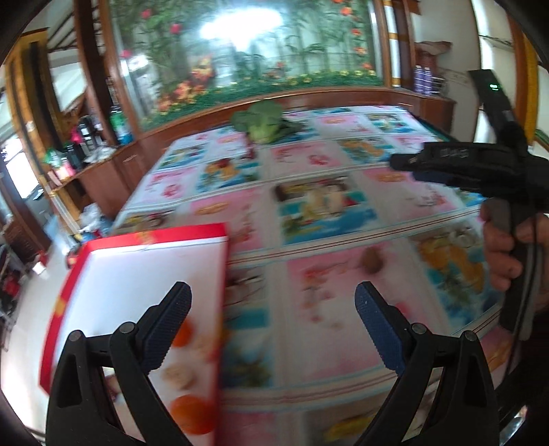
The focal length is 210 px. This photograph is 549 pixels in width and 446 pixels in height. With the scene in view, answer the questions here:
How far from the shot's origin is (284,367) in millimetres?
140

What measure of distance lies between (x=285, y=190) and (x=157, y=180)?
308 millimetres

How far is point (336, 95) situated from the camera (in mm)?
1093

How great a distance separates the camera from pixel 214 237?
24.8 cm

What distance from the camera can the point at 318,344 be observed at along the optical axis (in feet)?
0.49

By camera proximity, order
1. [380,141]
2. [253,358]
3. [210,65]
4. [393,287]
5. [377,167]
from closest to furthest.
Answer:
[253,358] → [393,287] → [377,167] → [380,141] → [210,65]

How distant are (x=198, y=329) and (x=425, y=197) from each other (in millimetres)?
334

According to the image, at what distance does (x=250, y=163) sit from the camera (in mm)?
400

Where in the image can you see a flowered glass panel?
[240, 51]

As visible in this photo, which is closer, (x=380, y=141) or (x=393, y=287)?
(x=393, y=287)

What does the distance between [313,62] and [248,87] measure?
463 millimetres

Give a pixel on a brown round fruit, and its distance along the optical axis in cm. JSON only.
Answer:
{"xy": [372, 261], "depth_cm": 19.8}

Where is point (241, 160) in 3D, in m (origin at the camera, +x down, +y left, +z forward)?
(-0.137, 0.063, 0.418)

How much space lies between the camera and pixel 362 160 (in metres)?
0.34

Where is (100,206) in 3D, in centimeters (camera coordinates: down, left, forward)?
(-15.9, 139.1, 128.1)

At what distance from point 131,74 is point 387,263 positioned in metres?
1.66

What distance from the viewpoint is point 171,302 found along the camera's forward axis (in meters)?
0.08

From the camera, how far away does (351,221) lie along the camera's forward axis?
0.24 meters

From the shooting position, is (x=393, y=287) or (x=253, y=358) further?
(x=393, y=287)
